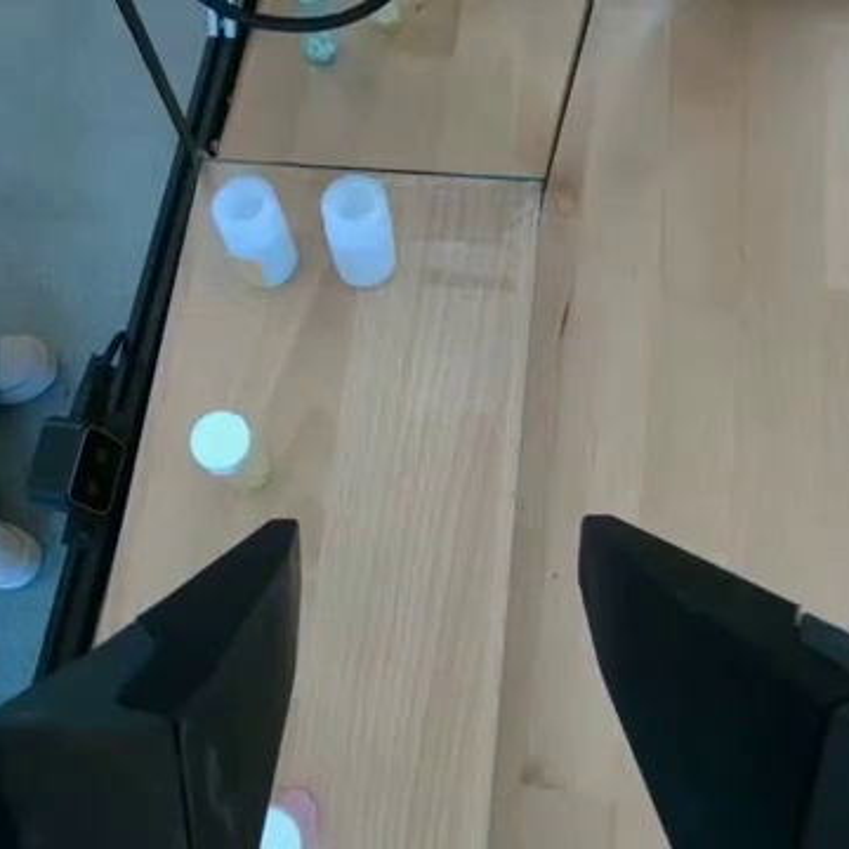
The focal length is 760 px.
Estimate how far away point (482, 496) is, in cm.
37.8
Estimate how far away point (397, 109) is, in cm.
49.9
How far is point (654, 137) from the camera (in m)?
0.48
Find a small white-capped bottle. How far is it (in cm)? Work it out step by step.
Position in the image: (246, 208)
Endpoints: (224, 245), (285, 219)
Apparent size = sqrt((285 - 224)^2 + (245 - 219)^2) = 66 px
True size: about 3.3 cm
Depth = focal length * true size / apparent size = 760 * 3.3 / 66 = 38.0 cm
